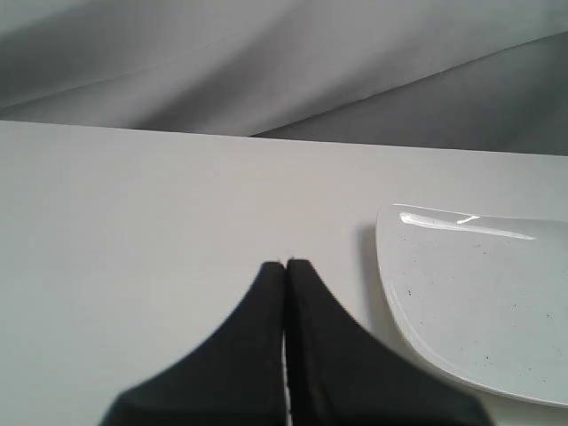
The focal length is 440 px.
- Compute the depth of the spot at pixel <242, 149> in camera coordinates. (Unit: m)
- roughly 0.645m
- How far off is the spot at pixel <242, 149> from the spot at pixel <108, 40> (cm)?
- roughly 33.5cm
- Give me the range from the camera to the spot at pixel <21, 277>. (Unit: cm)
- roughly 38.2cm
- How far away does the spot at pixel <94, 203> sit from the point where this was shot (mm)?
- roughly 491mm
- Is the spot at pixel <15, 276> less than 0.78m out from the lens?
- yep
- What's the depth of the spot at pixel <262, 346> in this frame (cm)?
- roughly 7.3cm
